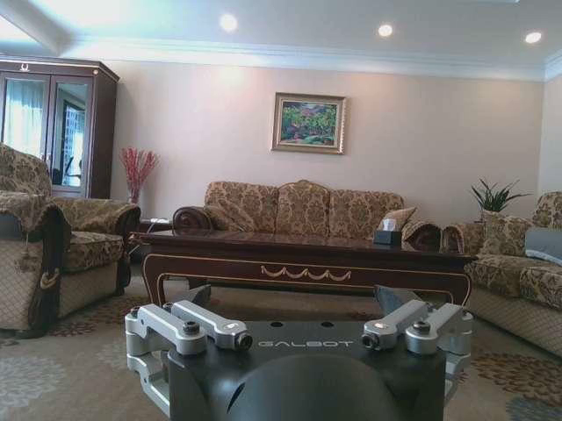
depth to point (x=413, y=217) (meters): 3.72
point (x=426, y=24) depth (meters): 3.25
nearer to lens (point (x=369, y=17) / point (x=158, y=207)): point (x=369, y=17)
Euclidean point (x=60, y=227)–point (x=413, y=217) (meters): 3.27
